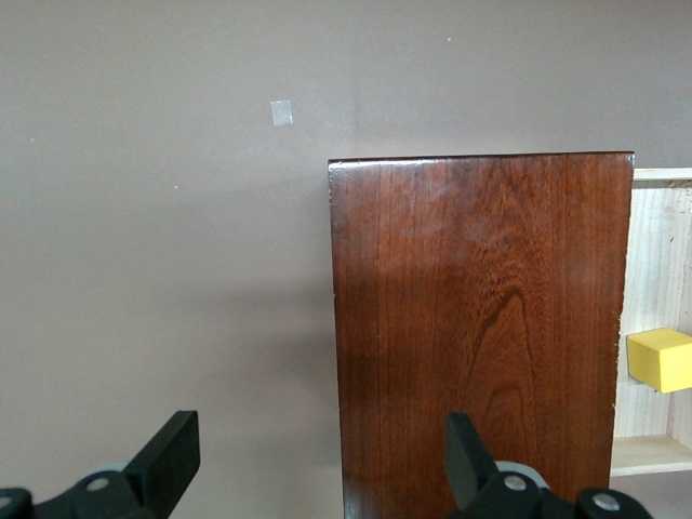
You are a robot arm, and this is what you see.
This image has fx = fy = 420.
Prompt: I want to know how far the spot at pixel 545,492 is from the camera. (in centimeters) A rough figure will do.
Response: 10 centimetres

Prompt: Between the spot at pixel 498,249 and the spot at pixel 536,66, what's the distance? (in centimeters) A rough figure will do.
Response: 32 centimetres

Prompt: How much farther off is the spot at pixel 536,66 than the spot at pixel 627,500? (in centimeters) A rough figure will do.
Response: 44 centimetres

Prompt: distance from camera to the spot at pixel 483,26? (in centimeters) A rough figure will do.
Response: 52 centimetres

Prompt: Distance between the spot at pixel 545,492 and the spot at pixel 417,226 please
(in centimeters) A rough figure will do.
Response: 26 centimetres

